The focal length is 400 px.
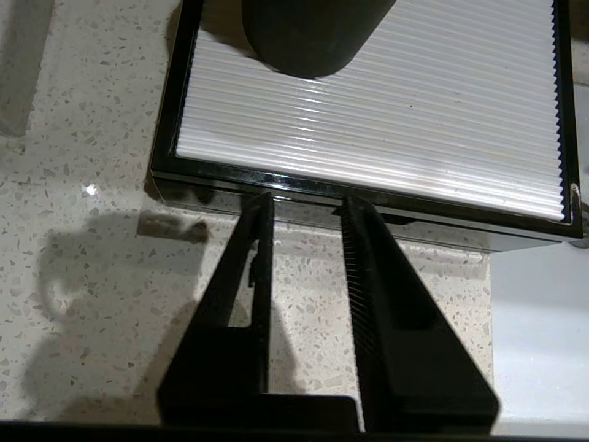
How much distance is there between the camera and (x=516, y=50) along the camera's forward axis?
23.4 cm

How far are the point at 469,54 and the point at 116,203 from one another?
0.698ft

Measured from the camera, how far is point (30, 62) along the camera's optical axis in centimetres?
21.4

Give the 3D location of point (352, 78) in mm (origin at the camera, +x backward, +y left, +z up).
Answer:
(-198, -28, 70)

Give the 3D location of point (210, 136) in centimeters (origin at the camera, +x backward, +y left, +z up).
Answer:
(-17.4, 3.7, 3.7)

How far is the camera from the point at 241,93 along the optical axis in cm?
18.2

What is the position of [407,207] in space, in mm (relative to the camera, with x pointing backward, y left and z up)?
(-189, -52, 6)

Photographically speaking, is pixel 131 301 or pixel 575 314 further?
pixel 575 314

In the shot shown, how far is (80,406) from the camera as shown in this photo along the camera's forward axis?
7.77 inches

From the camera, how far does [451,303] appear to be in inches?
10.34

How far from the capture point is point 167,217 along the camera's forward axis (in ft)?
0.748

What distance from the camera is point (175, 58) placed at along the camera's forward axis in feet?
0.577

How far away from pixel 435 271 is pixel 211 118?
17.4 centimetres

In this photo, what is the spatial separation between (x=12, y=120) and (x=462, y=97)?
0.781 ft

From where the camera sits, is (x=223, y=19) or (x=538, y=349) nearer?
(x=223, y=19)

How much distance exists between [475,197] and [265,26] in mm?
128

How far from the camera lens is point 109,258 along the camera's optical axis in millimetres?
216

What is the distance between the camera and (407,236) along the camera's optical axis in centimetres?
24.8

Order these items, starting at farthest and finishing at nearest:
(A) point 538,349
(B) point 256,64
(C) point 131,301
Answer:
1. (A) point 538,349
2. (C) point 131,301
3. (B) point 256,64

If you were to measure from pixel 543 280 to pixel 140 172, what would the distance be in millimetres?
427

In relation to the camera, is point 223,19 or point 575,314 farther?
point 575,314

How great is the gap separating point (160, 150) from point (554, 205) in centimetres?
19.8

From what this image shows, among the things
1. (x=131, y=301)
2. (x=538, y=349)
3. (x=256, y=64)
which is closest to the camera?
(x=256, y=64)
